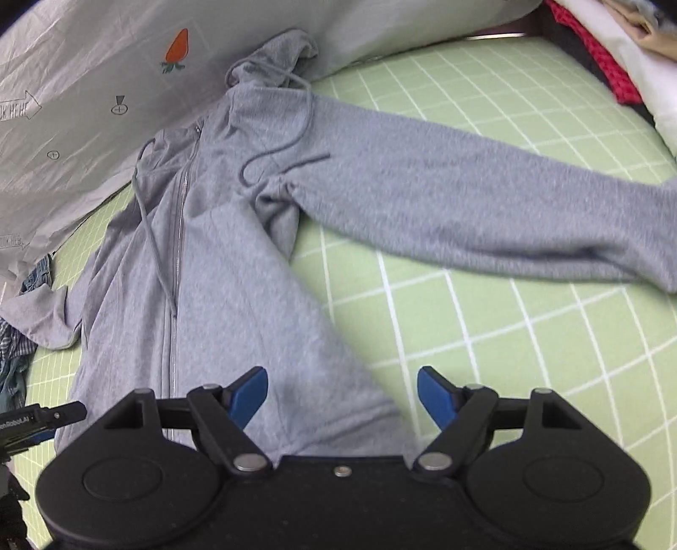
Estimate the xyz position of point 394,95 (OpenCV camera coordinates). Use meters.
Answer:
(0.054, -0.217, 0.297)

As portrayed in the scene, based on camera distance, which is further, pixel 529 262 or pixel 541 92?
pixel 541 92

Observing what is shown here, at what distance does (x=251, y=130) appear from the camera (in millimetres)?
293

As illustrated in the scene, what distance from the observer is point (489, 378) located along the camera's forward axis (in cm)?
15.3

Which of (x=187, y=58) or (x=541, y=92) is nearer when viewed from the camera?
(x=541, y=92)

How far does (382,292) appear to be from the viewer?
0.648ft

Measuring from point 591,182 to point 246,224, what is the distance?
0.26 metres

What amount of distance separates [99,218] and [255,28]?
43.8 centimetres

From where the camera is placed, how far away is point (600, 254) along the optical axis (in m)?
0.15

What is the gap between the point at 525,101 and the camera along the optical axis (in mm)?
238

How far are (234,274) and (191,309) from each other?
42 mm

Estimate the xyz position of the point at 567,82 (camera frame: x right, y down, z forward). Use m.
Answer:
(0.259, -0.245, 0.236)

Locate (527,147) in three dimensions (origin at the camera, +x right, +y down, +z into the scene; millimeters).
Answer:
(153, -122, 212)

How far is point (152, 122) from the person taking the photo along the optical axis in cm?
36.9

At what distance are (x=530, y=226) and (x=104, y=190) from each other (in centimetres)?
65.6

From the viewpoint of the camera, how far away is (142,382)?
0.624 feet

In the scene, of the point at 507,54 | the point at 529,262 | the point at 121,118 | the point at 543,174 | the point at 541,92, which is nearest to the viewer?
the point at 529,262

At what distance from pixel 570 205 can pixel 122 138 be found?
593mm

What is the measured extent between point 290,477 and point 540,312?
16.5 centimetres

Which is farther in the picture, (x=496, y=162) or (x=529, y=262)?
(x=496, y=162)

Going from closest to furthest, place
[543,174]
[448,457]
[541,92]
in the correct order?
[448,457]
[543,174]
[541,92]

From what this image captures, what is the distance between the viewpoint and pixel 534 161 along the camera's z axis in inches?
7.88

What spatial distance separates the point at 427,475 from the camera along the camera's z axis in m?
0.05
